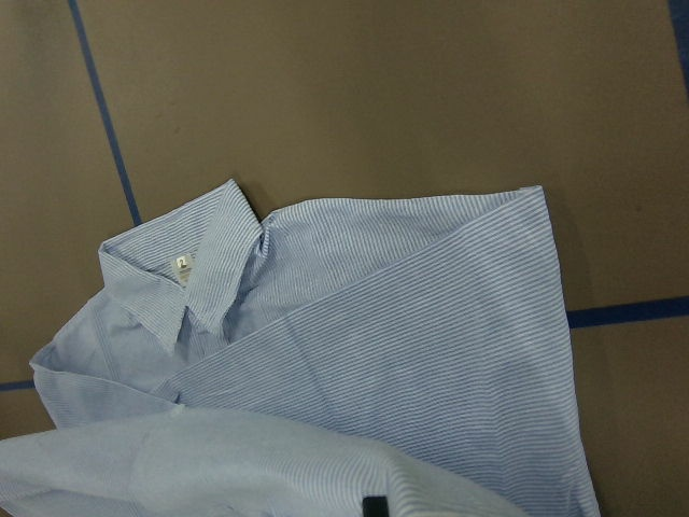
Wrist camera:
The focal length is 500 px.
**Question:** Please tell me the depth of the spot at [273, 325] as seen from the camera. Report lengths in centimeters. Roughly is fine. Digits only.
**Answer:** 37

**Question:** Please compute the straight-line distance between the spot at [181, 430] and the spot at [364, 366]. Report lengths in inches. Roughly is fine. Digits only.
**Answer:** 5

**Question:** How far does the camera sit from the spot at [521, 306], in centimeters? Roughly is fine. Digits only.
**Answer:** 27

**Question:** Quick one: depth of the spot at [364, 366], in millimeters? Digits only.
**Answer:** 334

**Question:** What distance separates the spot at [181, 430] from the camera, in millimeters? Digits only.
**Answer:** 311

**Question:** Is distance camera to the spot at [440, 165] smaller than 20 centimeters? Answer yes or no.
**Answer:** No.

